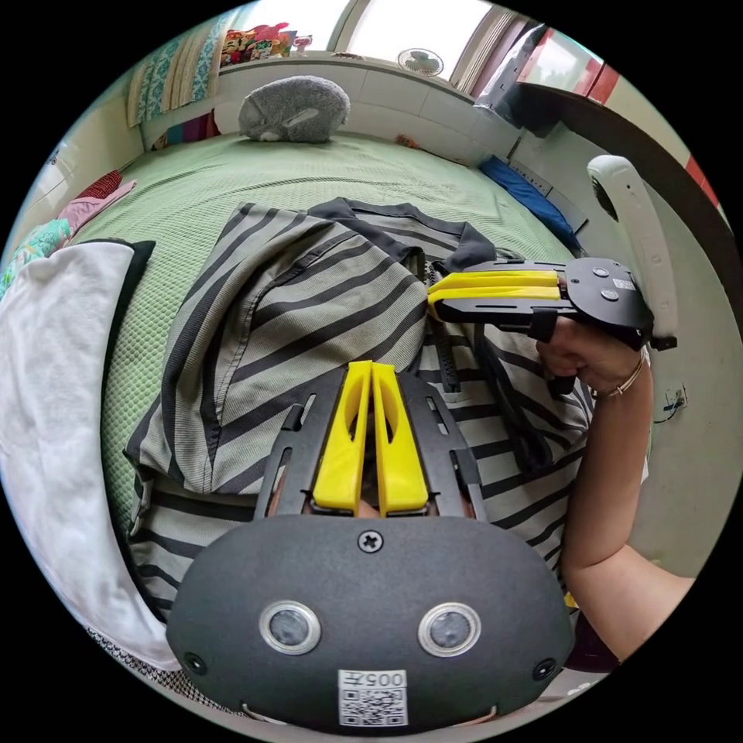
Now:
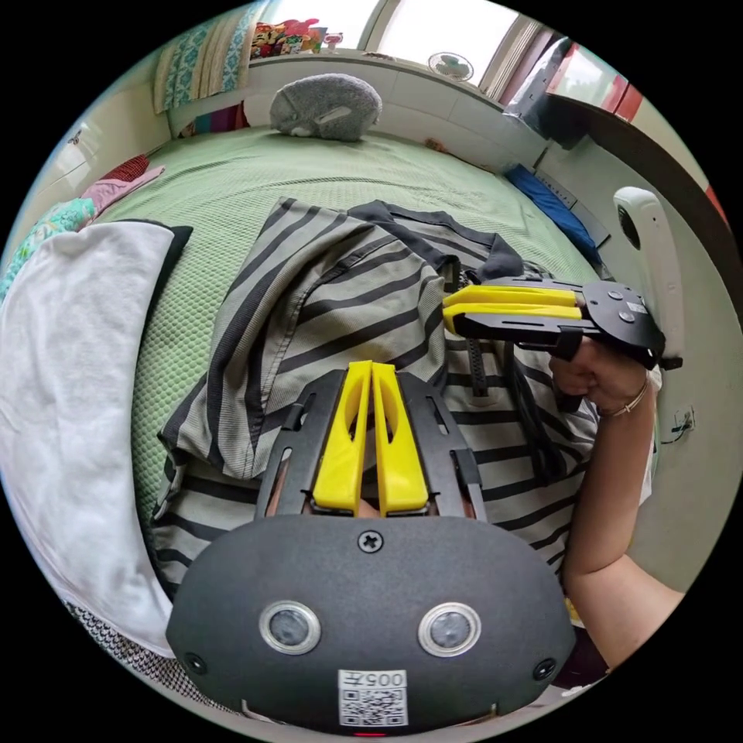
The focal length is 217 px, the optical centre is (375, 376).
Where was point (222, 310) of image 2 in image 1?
[175, 322]
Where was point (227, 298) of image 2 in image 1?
[181, 309]
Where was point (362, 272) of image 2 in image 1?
[319, 271]
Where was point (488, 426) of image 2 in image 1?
[468, 422]
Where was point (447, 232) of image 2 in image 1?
[413, 224]
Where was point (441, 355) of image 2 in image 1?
[406, 350]
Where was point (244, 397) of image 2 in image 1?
[200, 409]
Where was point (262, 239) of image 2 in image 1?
[219, 246]
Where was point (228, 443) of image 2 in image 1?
[186, 458]
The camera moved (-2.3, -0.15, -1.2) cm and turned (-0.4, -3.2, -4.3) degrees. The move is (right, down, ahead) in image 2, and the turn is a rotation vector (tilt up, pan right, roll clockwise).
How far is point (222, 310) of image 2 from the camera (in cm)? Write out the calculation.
In image 1: (175, 322)
Lens distortion: too large to triangulate
Depth ≈ 13.9 cm
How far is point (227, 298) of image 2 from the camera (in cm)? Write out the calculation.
In image 1: (181, 309)
Lens distortion: too large to triangulate
Depth ≈ 14.6 cm
